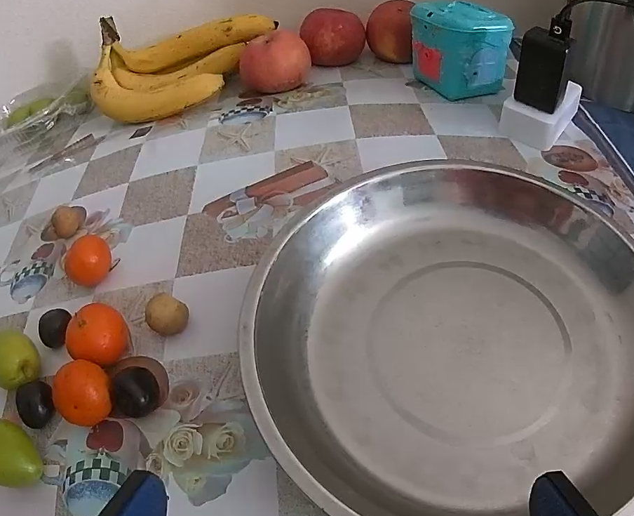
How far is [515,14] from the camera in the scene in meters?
0.479

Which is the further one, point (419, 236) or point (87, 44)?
point (87, 44)

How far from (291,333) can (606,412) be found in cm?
17.3

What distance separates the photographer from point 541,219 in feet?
0.821

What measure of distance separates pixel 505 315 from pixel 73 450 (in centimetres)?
25.9

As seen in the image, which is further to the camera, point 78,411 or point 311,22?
point 311,22

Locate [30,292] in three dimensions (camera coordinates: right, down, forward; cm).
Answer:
(-23.3, 1.5, 29.5)

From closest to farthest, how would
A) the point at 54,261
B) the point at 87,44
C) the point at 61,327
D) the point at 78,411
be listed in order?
1. the point at 78,411
2. the point at 61,327
3. the point at 54,261
4. the point at 87,44

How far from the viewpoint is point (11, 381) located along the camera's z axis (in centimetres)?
21.3

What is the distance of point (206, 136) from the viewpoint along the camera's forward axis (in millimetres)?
384

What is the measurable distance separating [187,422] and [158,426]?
0.057 feet

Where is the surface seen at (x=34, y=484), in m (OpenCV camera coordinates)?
(-0.171, 0.120, 0.187)

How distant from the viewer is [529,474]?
0.535 ft

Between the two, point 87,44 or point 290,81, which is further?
point 87,44

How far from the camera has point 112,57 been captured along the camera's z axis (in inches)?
17.62

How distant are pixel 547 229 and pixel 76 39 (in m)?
0.605

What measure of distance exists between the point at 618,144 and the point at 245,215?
0.343 m

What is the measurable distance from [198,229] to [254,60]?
20.3 cm

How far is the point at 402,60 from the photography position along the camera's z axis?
0.446 metres

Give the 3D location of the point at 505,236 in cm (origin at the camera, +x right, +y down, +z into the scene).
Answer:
(12.0, -1.8, 26.0)

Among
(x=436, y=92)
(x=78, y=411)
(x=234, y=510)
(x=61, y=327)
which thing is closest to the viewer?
(x=234, y=510)

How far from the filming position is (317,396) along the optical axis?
0.202 metres

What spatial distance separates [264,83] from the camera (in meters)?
0.409
